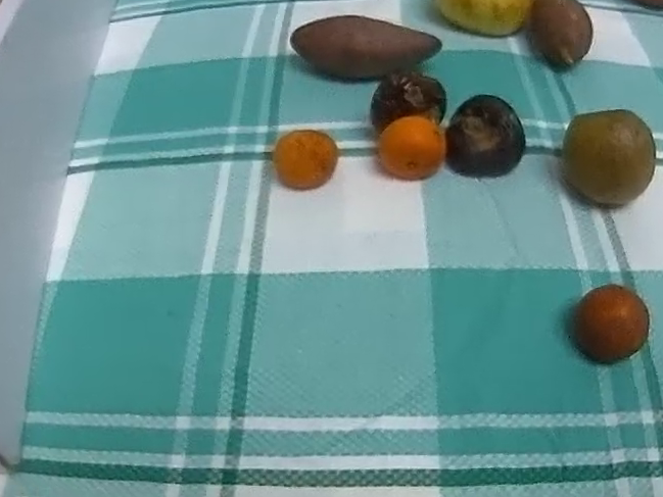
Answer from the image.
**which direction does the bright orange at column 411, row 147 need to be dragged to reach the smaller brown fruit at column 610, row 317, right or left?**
Right.

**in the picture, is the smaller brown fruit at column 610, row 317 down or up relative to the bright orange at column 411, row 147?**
Down.

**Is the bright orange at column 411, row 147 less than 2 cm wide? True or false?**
False.

